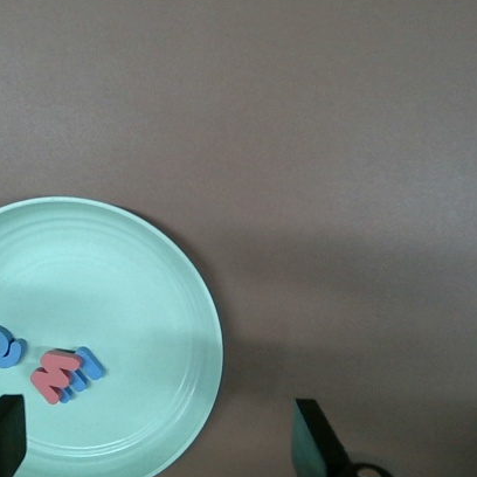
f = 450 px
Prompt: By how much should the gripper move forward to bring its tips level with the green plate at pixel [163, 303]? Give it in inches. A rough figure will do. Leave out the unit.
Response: 6

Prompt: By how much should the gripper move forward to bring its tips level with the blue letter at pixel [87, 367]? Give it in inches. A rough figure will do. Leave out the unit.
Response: 5

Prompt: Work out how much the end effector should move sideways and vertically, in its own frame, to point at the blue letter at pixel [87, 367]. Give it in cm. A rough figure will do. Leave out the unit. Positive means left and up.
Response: (6, -3)

